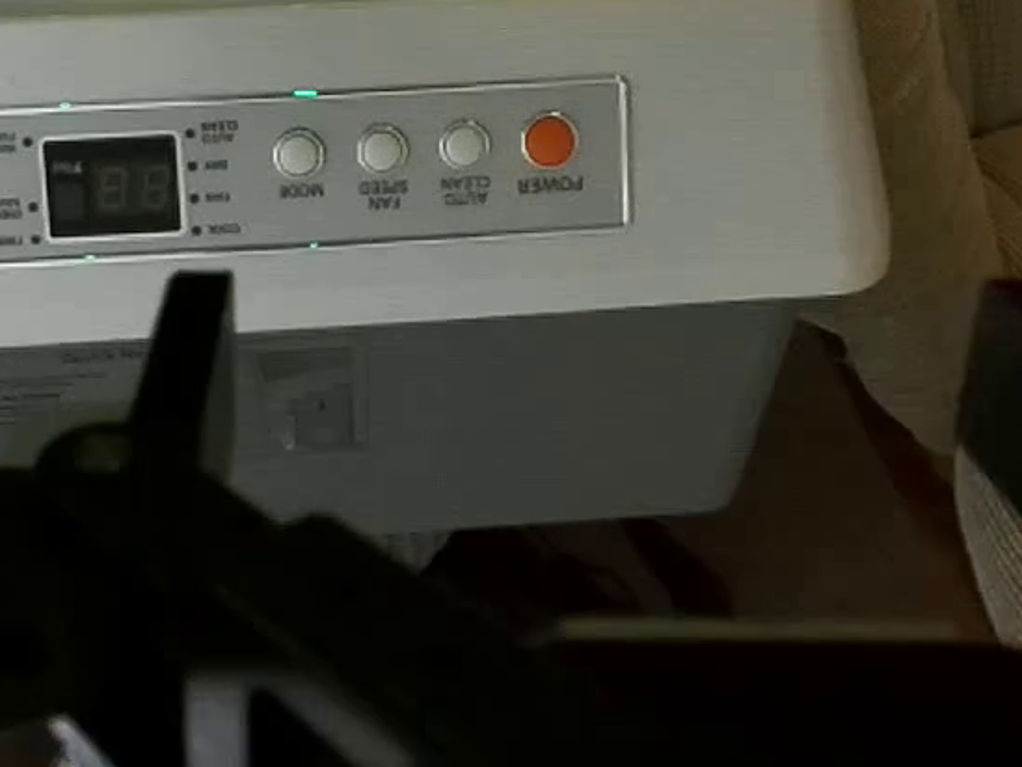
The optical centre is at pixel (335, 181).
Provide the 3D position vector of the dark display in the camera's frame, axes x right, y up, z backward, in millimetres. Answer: (-68, 1, -415)
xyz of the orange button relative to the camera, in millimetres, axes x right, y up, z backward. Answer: (66, 14, -421)
